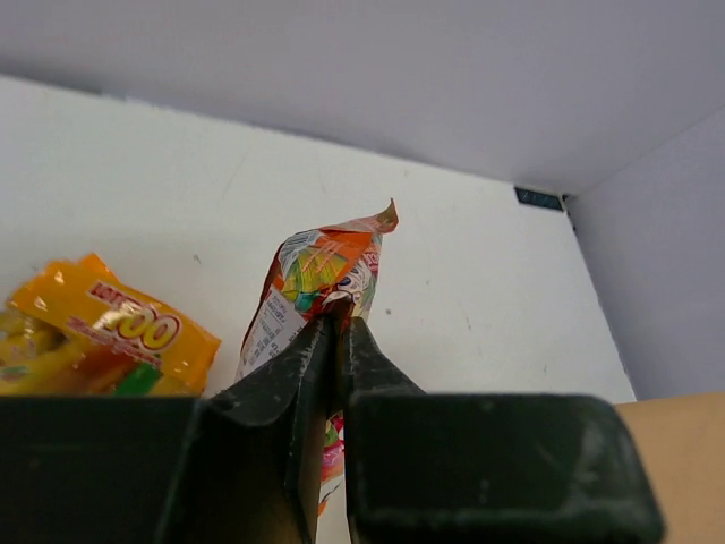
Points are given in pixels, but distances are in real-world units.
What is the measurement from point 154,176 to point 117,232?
7.1cm

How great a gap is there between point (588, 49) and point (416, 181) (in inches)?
9.50

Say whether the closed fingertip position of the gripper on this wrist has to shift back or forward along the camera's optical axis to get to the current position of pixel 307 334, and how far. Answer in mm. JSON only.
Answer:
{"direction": "back", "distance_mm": 28}

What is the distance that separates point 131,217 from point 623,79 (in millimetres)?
576

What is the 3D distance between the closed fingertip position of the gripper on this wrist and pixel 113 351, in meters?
0.22

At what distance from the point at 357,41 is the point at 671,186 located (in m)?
0.53

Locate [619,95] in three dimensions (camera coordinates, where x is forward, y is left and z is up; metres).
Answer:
(0.559, -0.337, 0.229)

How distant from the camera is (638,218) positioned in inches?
27.20

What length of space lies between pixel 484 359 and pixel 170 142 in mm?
421

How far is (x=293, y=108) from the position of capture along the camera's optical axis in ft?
1.64

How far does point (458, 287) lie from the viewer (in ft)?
1.81

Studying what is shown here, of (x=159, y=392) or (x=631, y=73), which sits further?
(x=631, y=73)

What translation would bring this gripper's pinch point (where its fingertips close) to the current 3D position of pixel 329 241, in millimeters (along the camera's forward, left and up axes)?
(5, 3, 29)

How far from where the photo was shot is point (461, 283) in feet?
1.83

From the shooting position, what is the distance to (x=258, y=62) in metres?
0.44

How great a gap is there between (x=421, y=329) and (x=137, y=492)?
48.2 centimetres

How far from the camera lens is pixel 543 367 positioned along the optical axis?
565 millimetres

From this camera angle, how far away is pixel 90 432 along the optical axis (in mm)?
32

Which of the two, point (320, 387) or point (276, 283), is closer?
point (320, 387)

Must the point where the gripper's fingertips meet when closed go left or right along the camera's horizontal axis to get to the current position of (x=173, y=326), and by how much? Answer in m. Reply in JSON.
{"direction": "left", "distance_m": 0.125}

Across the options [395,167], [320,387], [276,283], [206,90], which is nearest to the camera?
[320,387]

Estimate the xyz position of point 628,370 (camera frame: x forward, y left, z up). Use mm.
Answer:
(688, -428, -146)

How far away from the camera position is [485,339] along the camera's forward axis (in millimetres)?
539

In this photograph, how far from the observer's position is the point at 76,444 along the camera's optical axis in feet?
0.10

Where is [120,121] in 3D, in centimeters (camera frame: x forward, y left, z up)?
(43.3, 22.9, 15.2)

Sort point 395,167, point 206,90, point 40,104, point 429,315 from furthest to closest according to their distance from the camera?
1. point 395,167
2. point 429,315
3. point 206,90
4. point 40,104

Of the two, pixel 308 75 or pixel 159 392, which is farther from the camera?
pixel 308 75
